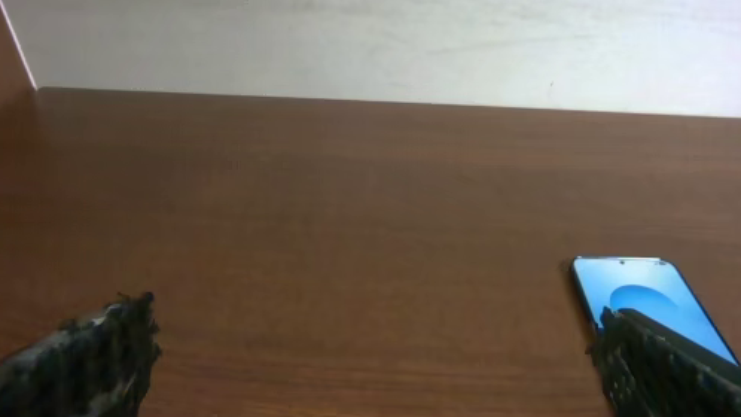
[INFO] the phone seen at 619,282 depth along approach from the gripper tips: 19 centimetres
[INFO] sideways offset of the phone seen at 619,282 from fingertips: right: 17 centimetres
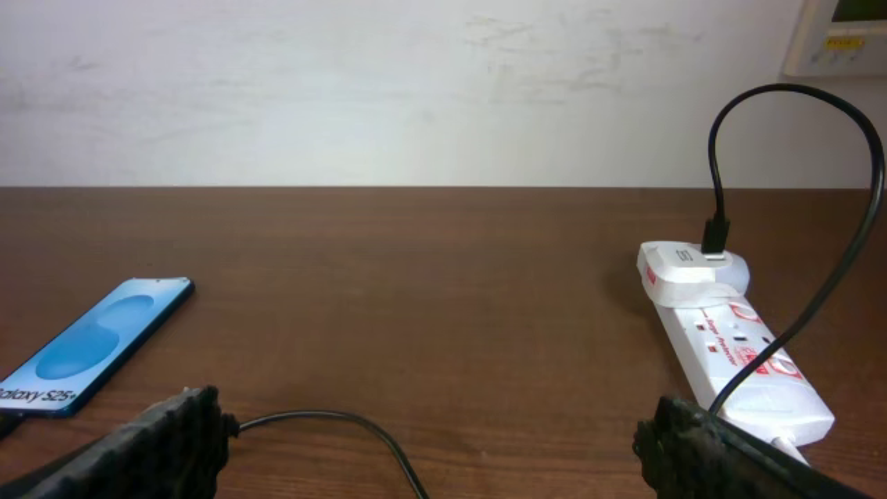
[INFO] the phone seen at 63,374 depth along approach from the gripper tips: 19 centimetres
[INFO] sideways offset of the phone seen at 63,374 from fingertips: left: 28 centimetres
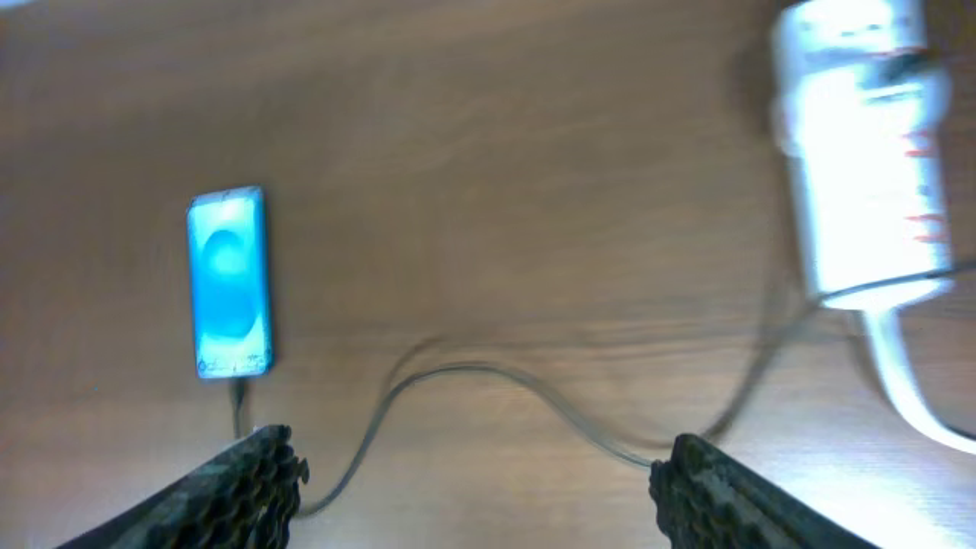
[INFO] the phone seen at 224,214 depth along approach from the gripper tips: 34 centimetres
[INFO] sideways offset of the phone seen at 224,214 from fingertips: left: 23 centimetres
